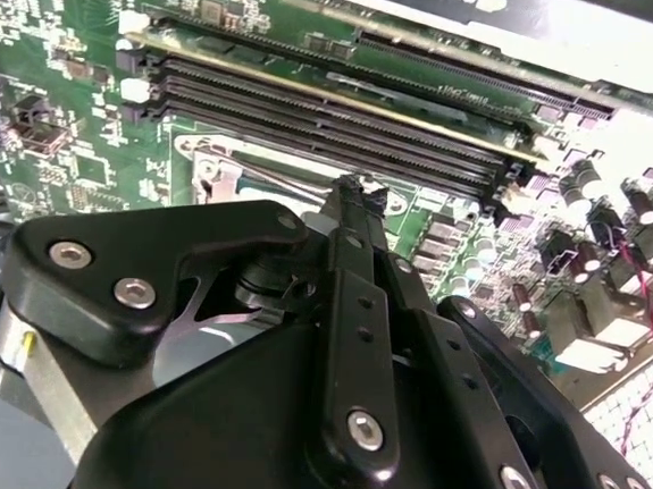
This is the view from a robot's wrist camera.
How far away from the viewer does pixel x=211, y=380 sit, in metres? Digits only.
0.067
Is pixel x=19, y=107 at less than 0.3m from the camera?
Yes
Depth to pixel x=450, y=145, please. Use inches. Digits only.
6.8
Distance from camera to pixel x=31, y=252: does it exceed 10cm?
No
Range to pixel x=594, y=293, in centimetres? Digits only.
20.0
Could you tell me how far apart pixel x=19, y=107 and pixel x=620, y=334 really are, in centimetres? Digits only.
26.7
